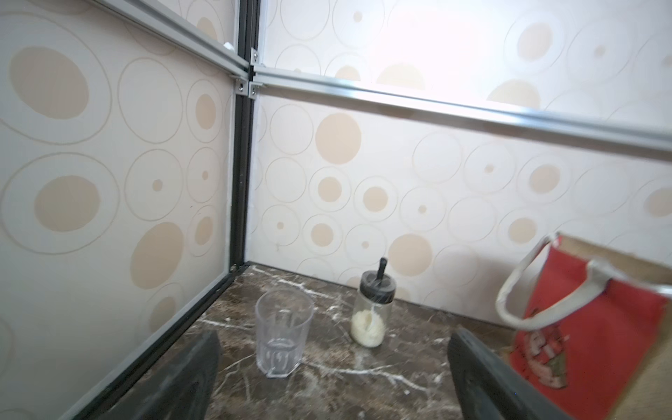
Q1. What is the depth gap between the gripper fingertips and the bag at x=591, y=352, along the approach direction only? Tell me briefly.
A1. Roughly 10.5 cm.

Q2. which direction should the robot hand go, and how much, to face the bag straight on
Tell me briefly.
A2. Go 29.1 cm right and 16.5 cm down.

